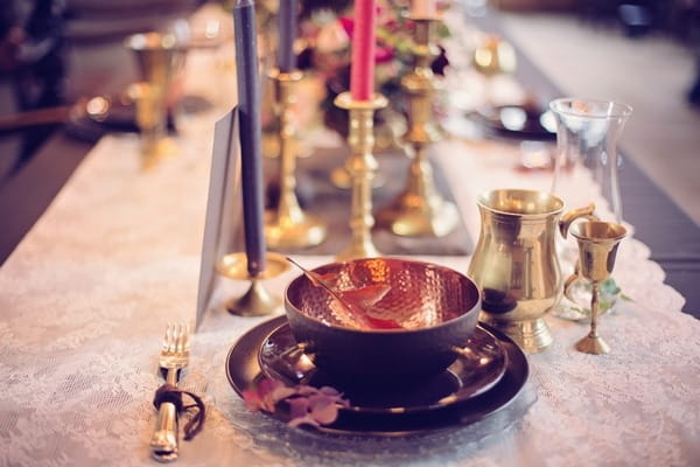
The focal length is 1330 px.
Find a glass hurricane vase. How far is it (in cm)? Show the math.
Pixel: (587, 182)
Endpoints: (585, 318), (589, 100)
Apparent span = sqrt((589 - 585)^2 + (318 - 100)^2) = 218 px
Real span ≈ 22.5 cm
Depth = focal length * real span / apparent span = 1330 * 22.5 / 218 = 137.3 cm
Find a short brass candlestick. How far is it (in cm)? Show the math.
Pixel: (419, 139)
Endpoints: (419, 235), (421, 18)
Apparent span = sqrt((421 - 419)^2 + (235 - 18)^2) = 217 px
Real span ≈ 26.6 cm
Depth = focal length * real span / apparent span = 1330 * 26.6 / 217 = 163.0 cm
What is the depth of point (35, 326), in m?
1.339
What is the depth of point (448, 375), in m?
1.152
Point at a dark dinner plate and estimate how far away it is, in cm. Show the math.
Pixel: (387, 403)
Endpoints: (226, 368), (513, 398)
Apparent span = sqrt((513 - 226)^2 + (398 - 368)^2) = 289 px
Real span ≈ 24.2 cm
Depth = focal length * real span / apparent span = 1330 * 24.2 / 289 = 111.4 cm
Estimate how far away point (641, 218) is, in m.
1.674
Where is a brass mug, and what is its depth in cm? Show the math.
Pixel: (520, 262)
Endpoints: (518, 343), (523, 190)
Apparent span = sqrt((523 - 518)^2 + (343 - 190)^2) = 153 px
Real span ≈ 14.3 cm
Depth = focal length * real span / apparent span = 1330 * 14.3 / 153 = 124.3 cm
